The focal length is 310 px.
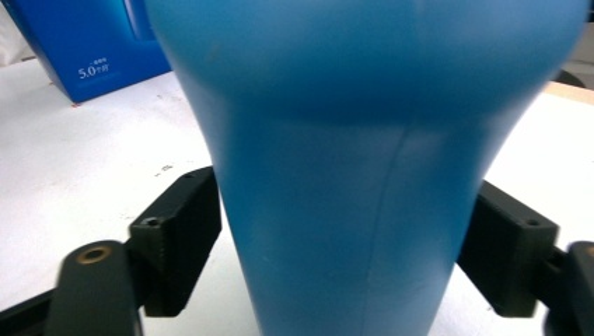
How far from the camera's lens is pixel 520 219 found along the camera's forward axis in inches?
2.74

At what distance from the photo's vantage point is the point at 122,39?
354mm

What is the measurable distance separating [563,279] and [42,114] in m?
0.44

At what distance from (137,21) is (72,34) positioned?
70mm

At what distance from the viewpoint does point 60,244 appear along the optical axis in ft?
0.66

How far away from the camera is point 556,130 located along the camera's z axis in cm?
27.2

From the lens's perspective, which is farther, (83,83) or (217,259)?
(83,83)

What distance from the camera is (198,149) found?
0.901 feet

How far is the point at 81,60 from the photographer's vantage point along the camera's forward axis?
335 millimetres

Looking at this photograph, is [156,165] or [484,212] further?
[156,165]

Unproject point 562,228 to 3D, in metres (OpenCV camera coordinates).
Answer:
(0.171, 0.038, 0.193)

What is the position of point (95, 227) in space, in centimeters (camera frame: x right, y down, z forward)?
(-13.9, 4.1, 21.0)

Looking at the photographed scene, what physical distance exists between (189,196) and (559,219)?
0.23m

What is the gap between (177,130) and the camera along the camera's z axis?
0.980ft

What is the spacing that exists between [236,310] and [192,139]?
6.86 inches

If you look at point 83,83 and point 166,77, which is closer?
point 83,83

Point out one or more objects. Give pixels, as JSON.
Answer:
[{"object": "bottle", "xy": [350, 168]}]

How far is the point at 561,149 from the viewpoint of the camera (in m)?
0.25
